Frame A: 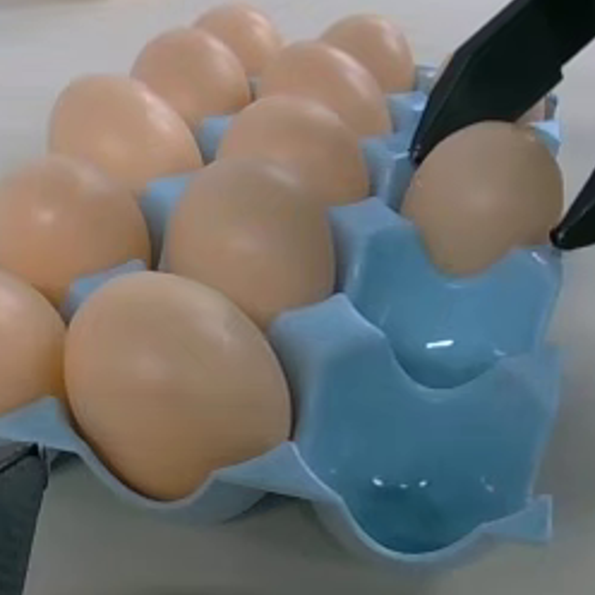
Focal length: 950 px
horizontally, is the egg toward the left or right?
left
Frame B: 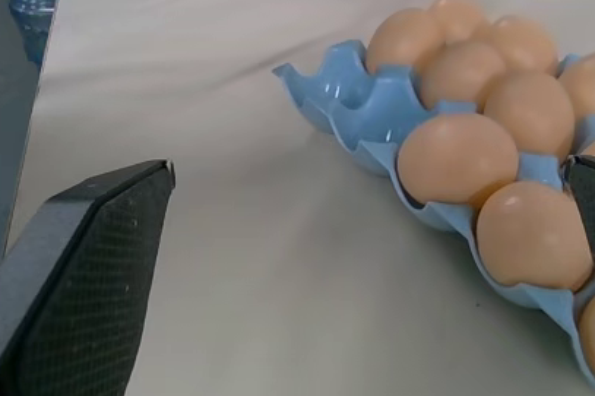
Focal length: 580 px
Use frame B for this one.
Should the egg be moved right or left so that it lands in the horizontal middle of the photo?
left
